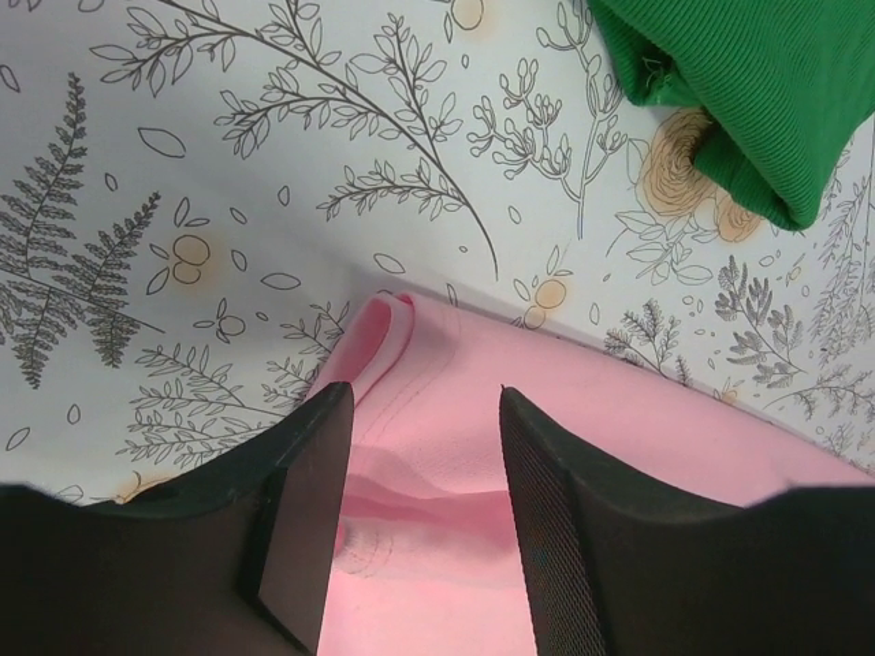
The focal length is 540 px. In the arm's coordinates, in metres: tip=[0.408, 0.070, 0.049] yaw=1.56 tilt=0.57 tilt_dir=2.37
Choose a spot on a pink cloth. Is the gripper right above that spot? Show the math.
Pink cloth: pixel (412, 379)
Going straight down, the gripper lands at: (396, 363)
Gap right in the image: about 0.007 m
Gap up in the image: about -0.008 m
Image right, in the arm's axes = (cos(yaw), sin(yaw)) = (cos(1.56), sin(1.56)) = (0.011, 1.000)
Image up, in the arm's axes = (-sin(yaw), cos(yaw)) = (-1.000, 0.011)
Move = gap right * image right + gap up * image up = 0.007 * (0.011, 1.000) + (-0.008) * (-1.000, 0.011) = (0.008, 0.007) m
Target = tip + move = (0.408, 0.070) + (0.008, 0.007) = (0.416, 0.077) m
Length of the move = sqrt(0.008^2 + 0.007^2) = 0.011 m
Lined up (within 0.02 m)? 0.011 < 0.02, so yes
